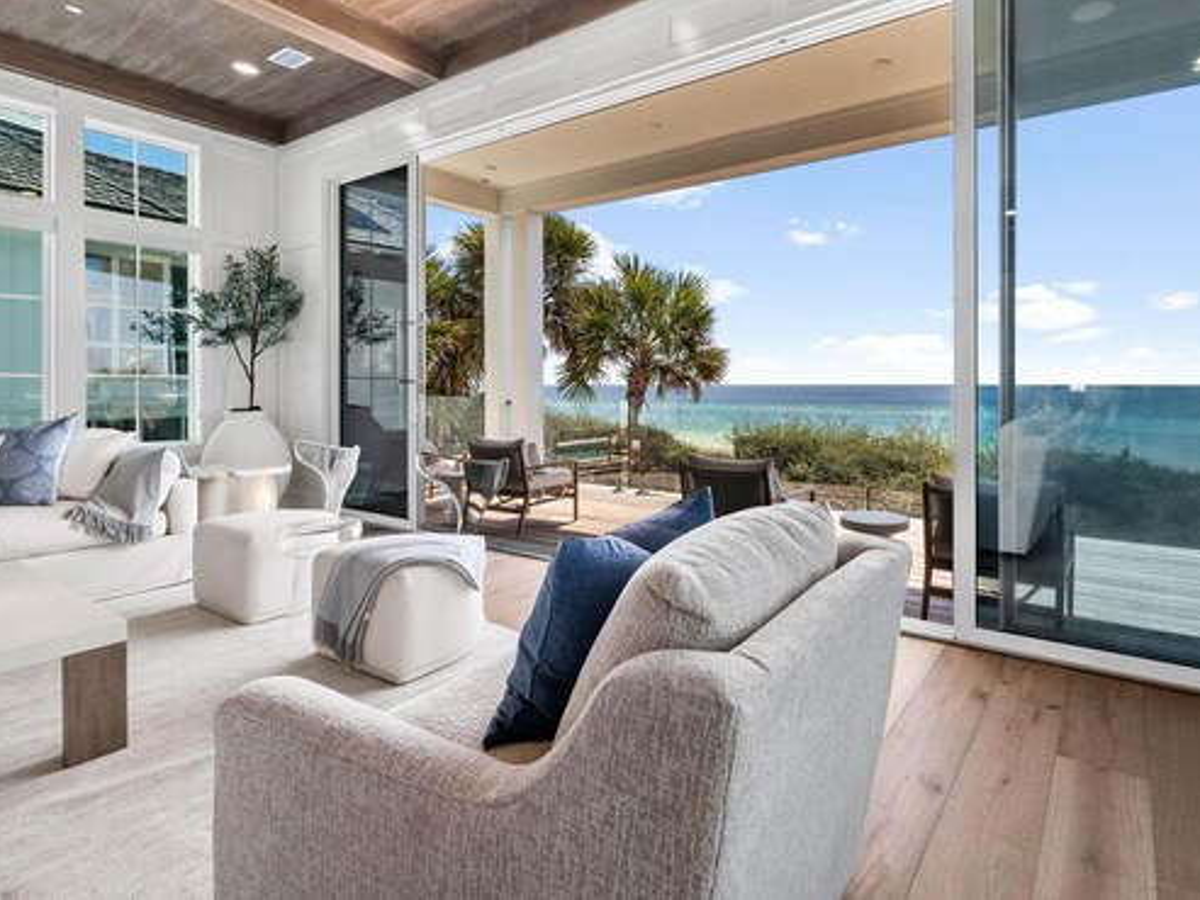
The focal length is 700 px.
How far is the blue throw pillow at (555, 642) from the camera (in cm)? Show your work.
Edges: (609, 534), (496, 750)
Actual size ≈ 39.7 cm
Apparent size = √((609 - 496)² + (750 - 534)²) = 244 px
Depth = focal length × actual size / apparent size = 700 × 39.7 / 244 = 113.9 cm
